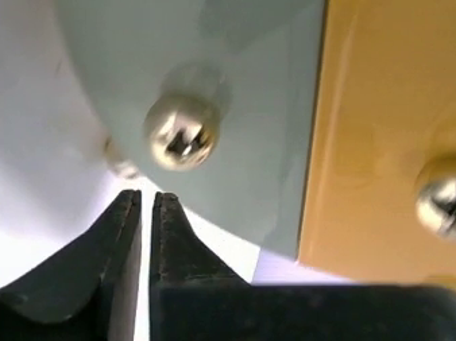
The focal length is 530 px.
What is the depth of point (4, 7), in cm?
16.7
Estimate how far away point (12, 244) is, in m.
0.20
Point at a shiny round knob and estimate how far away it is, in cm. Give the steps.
Position in the image: (181, 124)
Edges: (146, 132), (219, 132)
Size in pixels = 219 − 146 = 73 px
Actual size ≈ 1.9 cm
Distance = focal length × actual size ÷ size in pixels = 530 × 1.9 ÷ 73 = 13.8 cm
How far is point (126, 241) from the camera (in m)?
0.11
